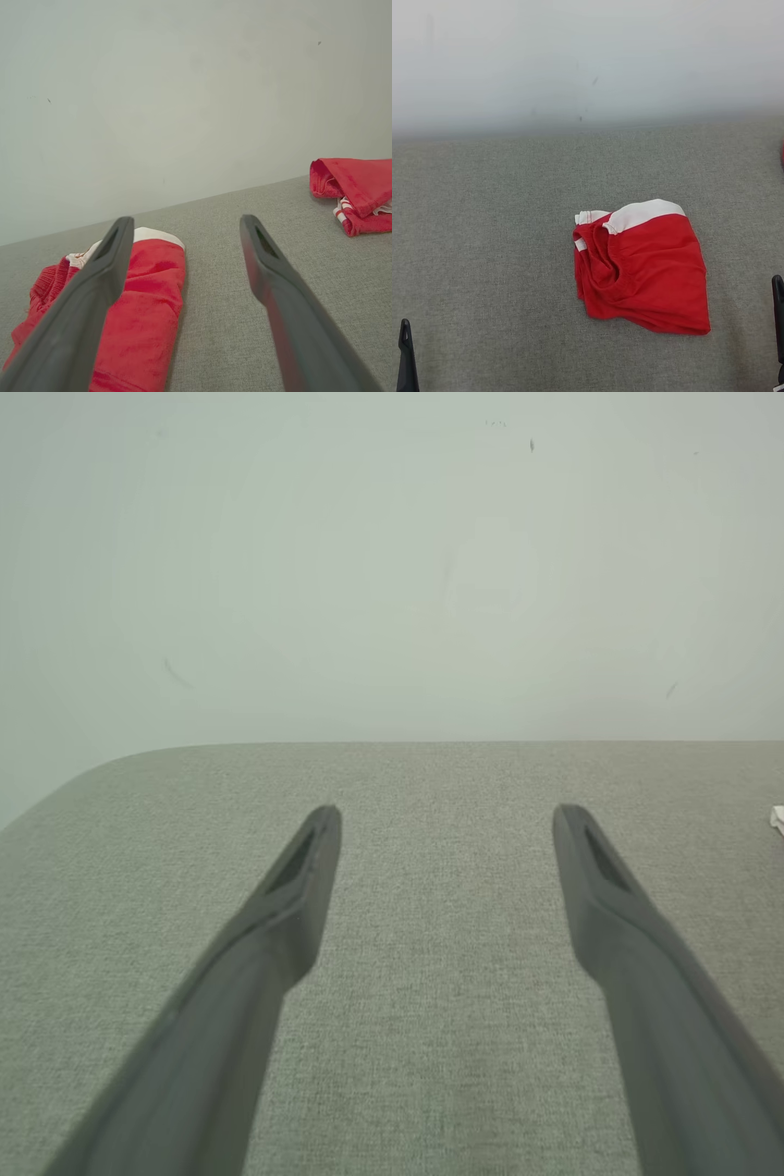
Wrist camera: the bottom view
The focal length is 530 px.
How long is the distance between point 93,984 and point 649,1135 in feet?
0.873

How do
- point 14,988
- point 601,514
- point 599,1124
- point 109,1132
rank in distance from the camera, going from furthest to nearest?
point 601,514, point 14,988, point 599,1124, point 109,1132

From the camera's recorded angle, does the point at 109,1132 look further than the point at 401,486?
No

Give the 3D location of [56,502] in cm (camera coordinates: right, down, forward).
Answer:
(-35.3, -29.7, 58.9)

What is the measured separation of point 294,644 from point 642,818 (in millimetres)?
443

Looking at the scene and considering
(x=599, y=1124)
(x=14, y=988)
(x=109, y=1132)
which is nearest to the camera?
(x=109, y=1132)

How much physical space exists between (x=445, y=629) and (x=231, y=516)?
25.4cm

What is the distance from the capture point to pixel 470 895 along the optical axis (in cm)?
28.3

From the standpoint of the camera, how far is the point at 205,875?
0.324 m

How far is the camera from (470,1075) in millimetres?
201

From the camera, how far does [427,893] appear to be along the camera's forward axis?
0.944 feet

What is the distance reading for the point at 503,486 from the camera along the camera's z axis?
0.545 metres

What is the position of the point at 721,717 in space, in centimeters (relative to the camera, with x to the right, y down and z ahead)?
(40.6, -8.3, 62.0)

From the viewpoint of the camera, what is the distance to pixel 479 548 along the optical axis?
0.571 meters

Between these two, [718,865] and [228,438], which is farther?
[228,438]

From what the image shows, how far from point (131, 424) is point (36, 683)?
1.037 ft

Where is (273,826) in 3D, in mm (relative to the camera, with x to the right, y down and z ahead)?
(-79, 29, 366)

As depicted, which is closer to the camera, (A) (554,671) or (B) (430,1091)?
(B) (430,1091)

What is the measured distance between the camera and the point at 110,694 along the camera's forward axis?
674 mm

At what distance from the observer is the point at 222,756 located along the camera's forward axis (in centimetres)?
49.0

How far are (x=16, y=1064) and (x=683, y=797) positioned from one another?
39.9 cm

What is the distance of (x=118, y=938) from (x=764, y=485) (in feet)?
2.288

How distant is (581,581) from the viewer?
0.574 metres
